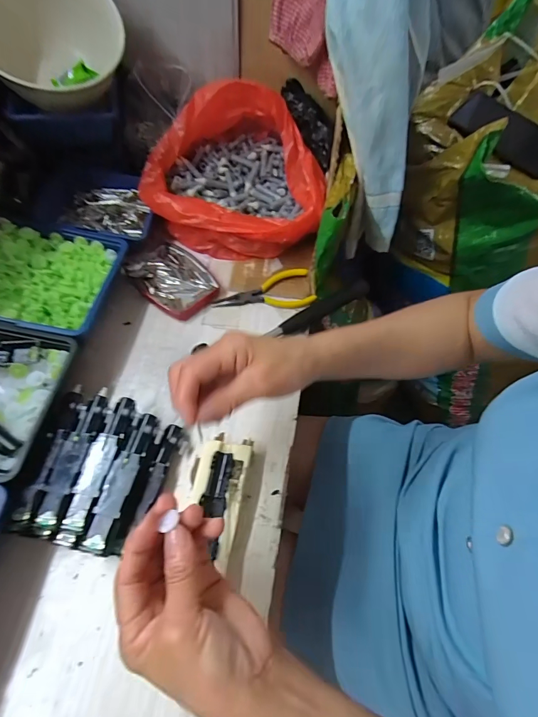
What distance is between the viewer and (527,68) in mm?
574

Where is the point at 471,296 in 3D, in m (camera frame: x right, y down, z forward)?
(0.196, -0.060, 0.359)

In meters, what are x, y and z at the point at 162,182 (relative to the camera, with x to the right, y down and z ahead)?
(-0.144, -0.238, 0.502)

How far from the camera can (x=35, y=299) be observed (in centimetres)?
40.5

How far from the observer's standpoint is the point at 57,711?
269mm

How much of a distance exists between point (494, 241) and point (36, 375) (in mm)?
602

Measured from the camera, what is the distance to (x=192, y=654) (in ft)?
0.623

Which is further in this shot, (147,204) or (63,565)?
(147,204)

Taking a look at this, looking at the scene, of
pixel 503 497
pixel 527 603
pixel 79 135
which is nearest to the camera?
pixel 527 603

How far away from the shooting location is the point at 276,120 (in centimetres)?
49.4

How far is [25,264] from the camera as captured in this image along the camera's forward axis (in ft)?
1.361

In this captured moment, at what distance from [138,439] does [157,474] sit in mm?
36

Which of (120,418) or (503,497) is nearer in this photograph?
(503,497)

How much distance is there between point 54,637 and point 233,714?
0.186 meters

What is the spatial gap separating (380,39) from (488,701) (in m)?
0.571

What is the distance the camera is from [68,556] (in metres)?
0.322

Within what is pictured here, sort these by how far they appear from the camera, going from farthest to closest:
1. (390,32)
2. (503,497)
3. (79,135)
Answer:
(79,135), (390,32), (503,497)

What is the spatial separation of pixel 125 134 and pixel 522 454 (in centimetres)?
57.7

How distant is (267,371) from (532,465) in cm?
17.9

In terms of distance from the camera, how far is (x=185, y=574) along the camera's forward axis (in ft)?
0.693

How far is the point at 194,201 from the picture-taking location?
1.545 ft

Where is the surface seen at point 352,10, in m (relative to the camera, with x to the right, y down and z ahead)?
(0.079, -0.333, 0.355)

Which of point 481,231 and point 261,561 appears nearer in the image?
point 261,561
